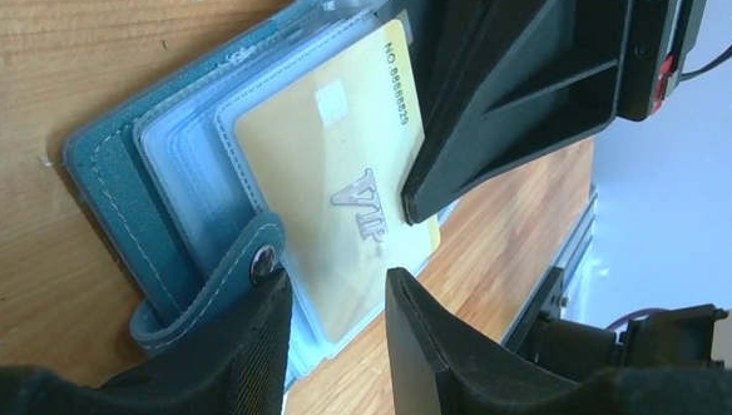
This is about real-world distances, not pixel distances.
- measured distance pixel (636, 147) to pixel (202, 83): 25.9 inches
- proximity winner pixel (636, 147) vs pixel (202, 83): pixel (202, 83)
- range pixel (142, 253) to pixel (712, 34): 25.7 inches
